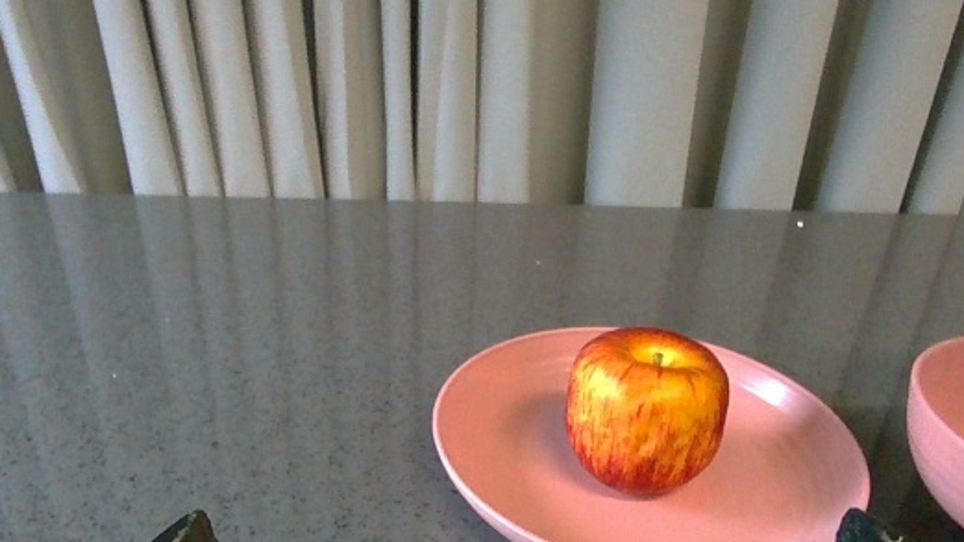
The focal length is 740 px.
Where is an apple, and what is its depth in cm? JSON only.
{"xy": [650, 413], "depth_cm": 29.9}
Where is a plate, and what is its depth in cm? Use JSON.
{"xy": [504, 448], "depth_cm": 36.0}
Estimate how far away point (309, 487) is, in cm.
34.4
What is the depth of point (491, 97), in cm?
67.6
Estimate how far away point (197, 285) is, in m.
0.549
